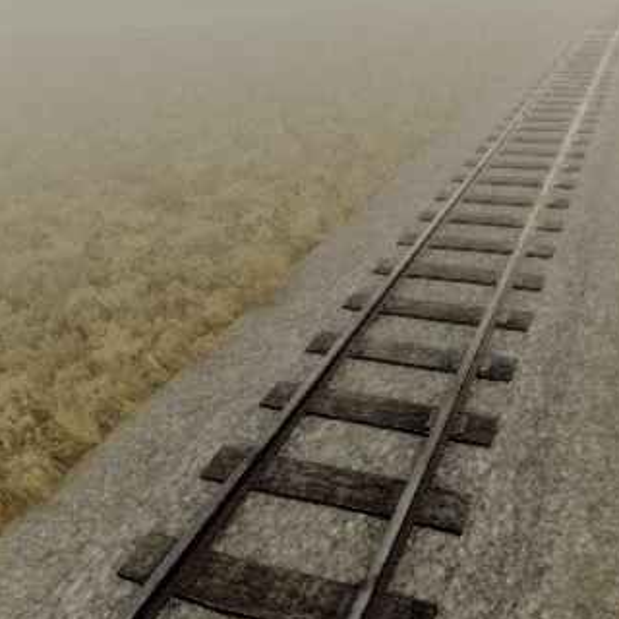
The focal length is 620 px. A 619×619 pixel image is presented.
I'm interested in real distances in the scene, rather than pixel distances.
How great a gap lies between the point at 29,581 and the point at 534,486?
4295 millimetres

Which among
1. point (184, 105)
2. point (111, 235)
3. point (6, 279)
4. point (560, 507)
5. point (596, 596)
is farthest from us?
point (184, 105)

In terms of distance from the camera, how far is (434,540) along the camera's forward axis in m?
4.90

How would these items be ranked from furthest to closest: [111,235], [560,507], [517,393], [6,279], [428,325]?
1. [111,235]
2. [6,279]
3. [428,325]
4. [517,393]
5. [560,507]

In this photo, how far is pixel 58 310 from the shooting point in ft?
33.7

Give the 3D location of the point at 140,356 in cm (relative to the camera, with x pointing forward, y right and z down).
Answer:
(949, -231, 68)

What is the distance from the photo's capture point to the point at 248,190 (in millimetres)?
14078

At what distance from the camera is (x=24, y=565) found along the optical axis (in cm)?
570

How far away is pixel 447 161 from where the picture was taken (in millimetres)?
14245

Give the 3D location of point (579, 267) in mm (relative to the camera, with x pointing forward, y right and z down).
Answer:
(8724, 4064, -636)

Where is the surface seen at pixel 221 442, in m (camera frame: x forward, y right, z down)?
(6.45, -0.82, 1.32)

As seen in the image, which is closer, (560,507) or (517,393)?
(560,507)

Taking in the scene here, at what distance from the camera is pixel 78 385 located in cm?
816

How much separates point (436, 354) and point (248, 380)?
2218 millimetres

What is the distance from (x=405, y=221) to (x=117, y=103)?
17.1 meters

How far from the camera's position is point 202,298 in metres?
9.96

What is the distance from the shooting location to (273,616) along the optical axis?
179 inches

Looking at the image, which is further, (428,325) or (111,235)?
(111,235)

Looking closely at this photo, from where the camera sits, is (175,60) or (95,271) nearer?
(95,271)

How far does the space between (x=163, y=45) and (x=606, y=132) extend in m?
32.3

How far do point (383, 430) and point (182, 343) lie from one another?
11.5 feet

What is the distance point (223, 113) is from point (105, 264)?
441 inches

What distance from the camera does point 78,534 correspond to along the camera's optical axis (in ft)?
19.3
